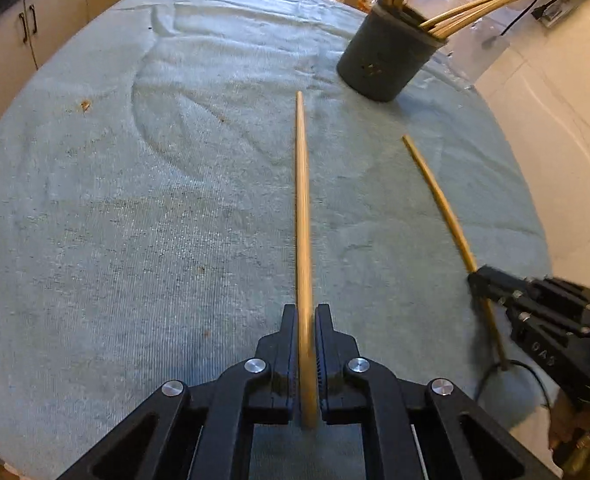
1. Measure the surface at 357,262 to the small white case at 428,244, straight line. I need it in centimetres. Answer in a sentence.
I'd need a view that shows the small white case, and this one doesn't.
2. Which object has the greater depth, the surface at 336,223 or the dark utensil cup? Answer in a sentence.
I'd go with the dark utensil cup.
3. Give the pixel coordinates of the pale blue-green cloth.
156,214
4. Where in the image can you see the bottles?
I don't see any bottles in this image.
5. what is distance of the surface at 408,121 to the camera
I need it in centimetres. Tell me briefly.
25.0 cm.
